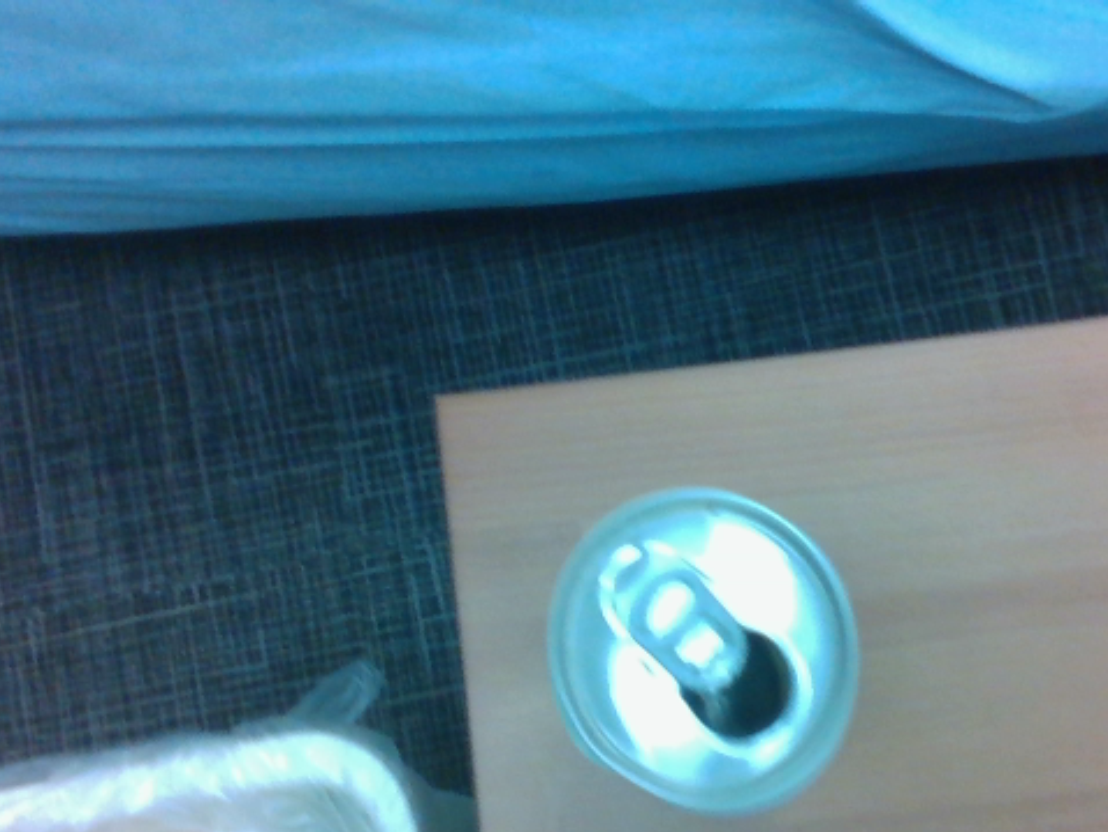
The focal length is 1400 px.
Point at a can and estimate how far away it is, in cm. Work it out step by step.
Pixel: (703, 659)
Edges: (704, 490), (704, 809)
Span in pixels = 809 − 490 = 319 px
Real span ≈ 8.8 cm
Depth = focal length × real span / span in pixels = 1400 × 8.8 / 319 = 38.6 cm
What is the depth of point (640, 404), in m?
0.40
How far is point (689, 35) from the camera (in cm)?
60.4
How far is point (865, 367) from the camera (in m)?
0.40
